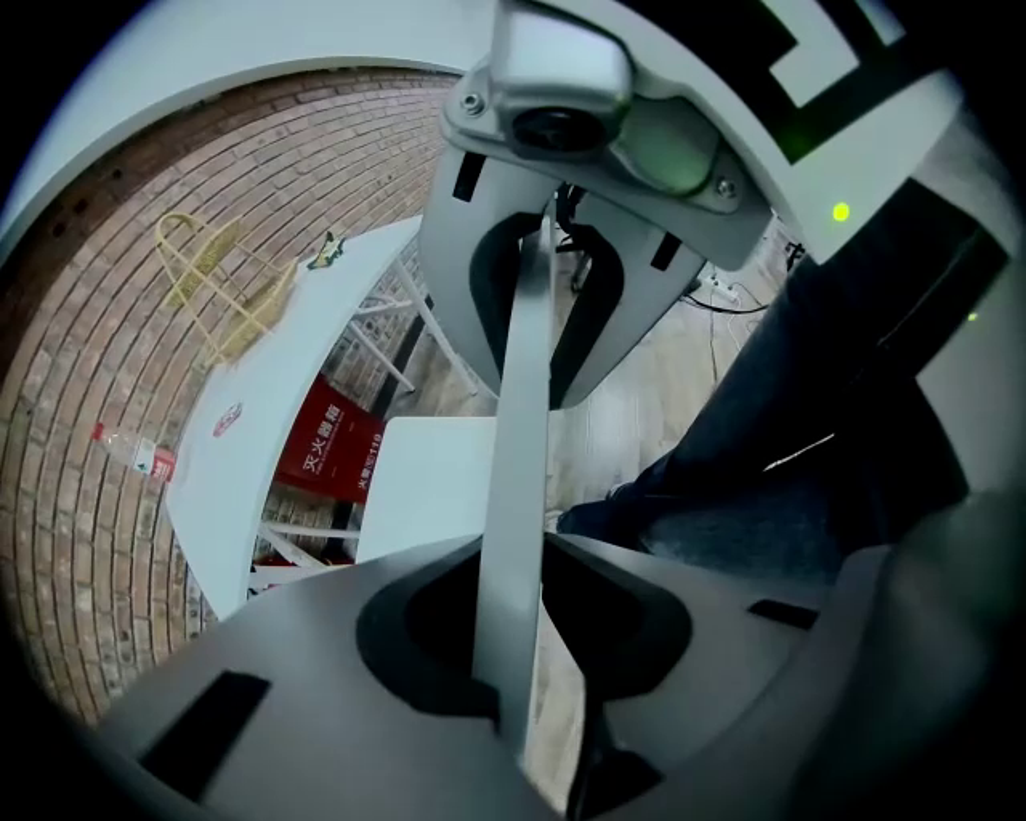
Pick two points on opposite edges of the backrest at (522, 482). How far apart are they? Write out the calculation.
Real size ≈ 1.8 cm
Endpoints: (491, 481), (546, 484)
Size in the image = sqrt((546 - 491)^2 + (484 - 481)^2) = 55 px
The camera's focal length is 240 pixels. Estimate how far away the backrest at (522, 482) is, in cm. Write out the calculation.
Distance = focal length * real size / size in the image = 240 * 1.8 / 55 = 7.9 cm
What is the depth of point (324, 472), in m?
0.63
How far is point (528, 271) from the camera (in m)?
0.12
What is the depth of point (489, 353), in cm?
11.0
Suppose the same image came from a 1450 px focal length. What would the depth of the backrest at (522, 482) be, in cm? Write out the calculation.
Distance = focal length * real size / size in the image = 1450 * 1.8 / 55 = 47.5 cm
